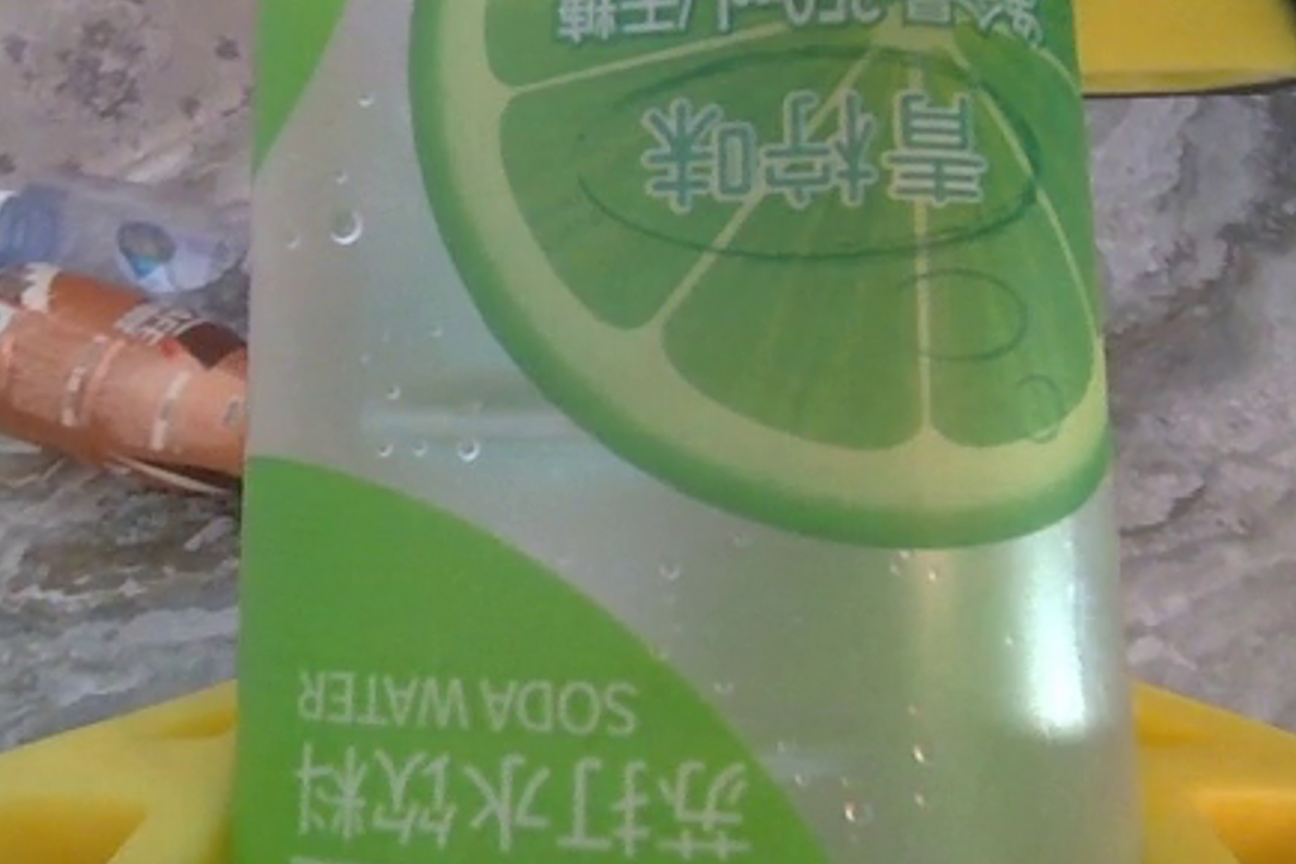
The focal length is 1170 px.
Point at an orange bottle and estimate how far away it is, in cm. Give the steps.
Location: (93, 373)
Endpoints: (76, 458), (123, 286)
Apparent size = √((123 − 76)² + (458 − 286)²) = 178 px
True size ≈ 5.8 cm
Depth = focal length × true size / apparent size = 1170 × 5.8 / 178 = 38.1 cm
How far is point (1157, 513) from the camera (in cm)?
36.0
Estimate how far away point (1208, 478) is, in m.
0.37
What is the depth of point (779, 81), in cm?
6.1
